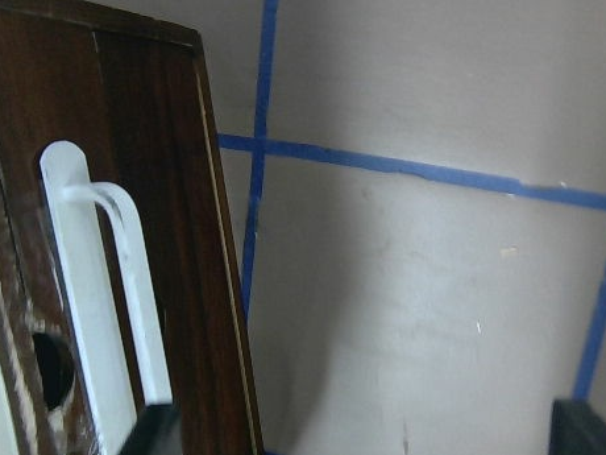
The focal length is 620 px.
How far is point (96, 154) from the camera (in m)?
0.32
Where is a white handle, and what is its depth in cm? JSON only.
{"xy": [73, 194], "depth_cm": 28.5}
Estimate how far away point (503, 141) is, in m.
0.37
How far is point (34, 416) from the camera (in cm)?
27.0
